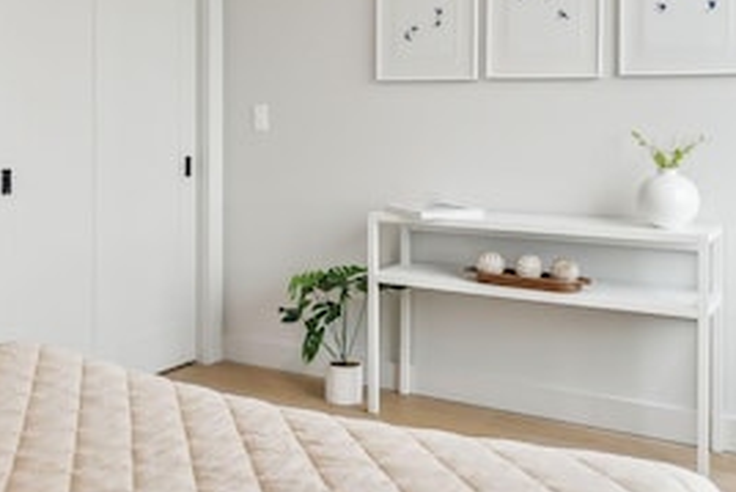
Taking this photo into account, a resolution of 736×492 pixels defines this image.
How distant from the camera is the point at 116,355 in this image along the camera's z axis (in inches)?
148

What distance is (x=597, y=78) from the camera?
337 centimetres

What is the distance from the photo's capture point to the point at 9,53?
10.3 feet

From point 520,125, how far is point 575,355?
2.75ft

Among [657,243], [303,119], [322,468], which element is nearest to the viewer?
[322,468]

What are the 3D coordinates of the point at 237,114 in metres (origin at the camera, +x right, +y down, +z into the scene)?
(-0.58, -0.58, 4.11)

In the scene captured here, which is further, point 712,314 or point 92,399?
point 712,314

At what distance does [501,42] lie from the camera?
350 cm

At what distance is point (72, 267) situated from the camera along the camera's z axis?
3500 millimetres

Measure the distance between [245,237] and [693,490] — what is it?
2.86m

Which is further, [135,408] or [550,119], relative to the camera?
[550,119]

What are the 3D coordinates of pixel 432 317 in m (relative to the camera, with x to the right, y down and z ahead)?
(0.24, 0.26, 3.80)

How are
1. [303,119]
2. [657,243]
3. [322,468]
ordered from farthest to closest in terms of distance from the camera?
[303,119] → [657,243] → [322,468]

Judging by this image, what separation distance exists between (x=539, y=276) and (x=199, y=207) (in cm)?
157

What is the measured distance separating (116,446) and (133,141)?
93.5 inches

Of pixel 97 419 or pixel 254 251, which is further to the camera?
pixel 254 251

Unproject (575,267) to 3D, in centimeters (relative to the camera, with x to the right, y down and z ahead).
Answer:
(68, 6, 331)

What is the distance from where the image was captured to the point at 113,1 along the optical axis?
3555mm

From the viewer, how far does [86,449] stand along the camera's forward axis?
152 cm

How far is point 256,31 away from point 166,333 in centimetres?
133

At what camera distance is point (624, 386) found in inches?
137

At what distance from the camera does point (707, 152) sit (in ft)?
10.6

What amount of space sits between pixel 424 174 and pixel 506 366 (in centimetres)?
77
